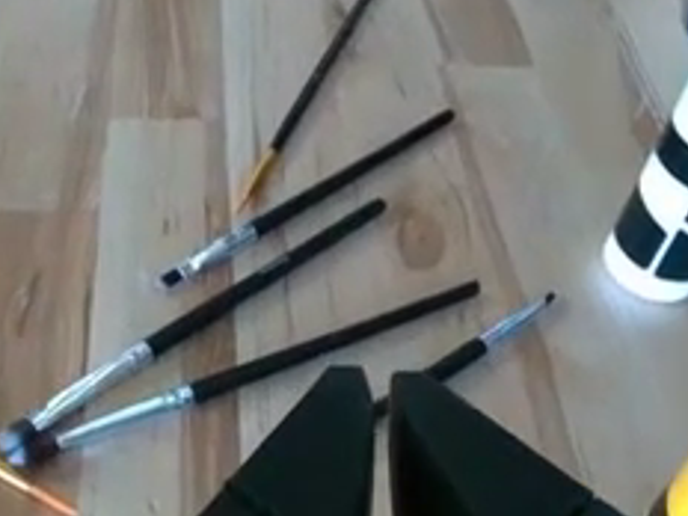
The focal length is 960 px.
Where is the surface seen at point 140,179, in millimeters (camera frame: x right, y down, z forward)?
(-72, -28, 335)

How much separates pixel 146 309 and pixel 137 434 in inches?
1.77

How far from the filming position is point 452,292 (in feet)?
1.033

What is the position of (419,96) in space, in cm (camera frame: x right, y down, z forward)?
(3.0, -6.5, 38.9)

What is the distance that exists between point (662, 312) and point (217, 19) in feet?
0.703

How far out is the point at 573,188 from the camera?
1.194 feet

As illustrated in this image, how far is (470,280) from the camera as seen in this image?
1.067 feet

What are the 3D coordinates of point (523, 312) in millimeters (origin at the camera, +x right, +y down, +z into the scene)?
(57, 18, 313)

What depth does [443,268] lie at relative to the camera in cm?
32.7

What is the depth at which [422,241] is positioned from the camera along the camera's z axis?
334 mm

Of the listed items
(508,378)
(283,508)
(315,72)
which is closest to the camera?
(283,508)

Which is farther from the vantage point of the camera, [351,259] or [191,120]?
[191,120]

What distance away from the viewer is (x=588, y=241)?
0.346 m

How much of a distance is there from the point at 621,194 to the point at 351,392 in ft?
0.943

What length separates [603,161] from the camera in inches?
14.85

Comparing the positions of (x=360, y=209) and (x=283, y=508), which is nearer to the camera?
(x=283, y=508)

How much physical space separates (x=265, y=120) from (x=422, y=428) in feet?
0.941

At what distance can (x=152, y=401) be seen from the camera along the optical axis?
0.269 meters

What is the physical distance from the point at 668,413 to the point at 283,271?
0.127 m

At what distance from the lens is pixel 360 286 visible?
1.037ft

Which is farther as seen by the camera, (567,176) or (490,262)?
(567,176)

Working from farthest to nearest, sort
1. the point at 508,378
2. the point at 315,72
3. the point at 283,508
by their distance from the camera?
the point at 315,72, the point at 508,378, the point at 283,508

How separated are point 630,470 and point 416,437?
0.214 meters
